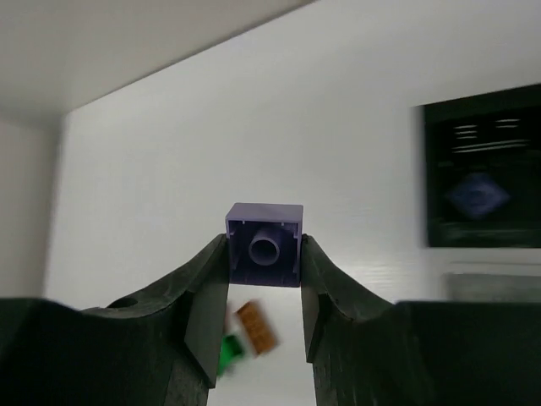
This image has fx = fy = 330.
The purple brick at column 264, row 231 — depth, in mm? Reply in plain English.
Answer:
It's 137 millimeters away.
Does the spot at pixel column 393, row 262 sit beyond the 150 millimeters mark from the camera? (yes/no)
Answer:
yes
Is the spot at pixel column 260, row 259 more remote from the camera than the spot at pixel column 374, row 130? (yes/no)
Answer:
no
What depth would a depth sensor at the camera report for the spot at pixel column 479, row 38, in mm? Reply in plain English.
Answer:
355 millimeters or so.
